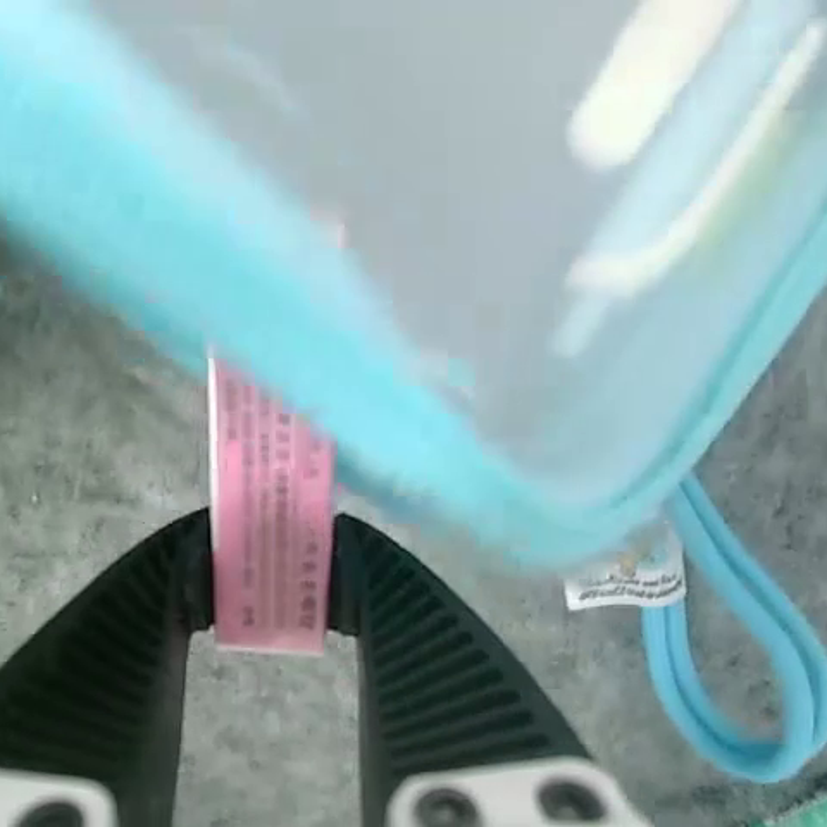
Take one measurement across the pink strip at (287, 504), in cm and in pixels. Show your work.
True size ≈ 1.9 cm
Endpoints: (211, 506), (335, 504)
Size in the image = √((335 − 211)² + (506 − 504)²) = 124 px
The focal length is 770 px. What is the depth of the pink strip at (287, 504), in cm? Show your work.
Distance = focal length × true size ÷ size in the image = 770 × 1.9 ÷ 124 = 11.8 cm
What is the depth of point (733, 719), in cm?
21.6
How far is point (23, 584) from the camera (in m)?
0.197
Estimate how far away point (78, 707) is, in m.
0.087
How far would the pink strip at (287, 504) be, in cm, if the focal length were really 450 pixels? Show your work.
Distance = focal length × true size ÷ size in the image = 450 × 1.9 ÷ 124 = 6.9 cm
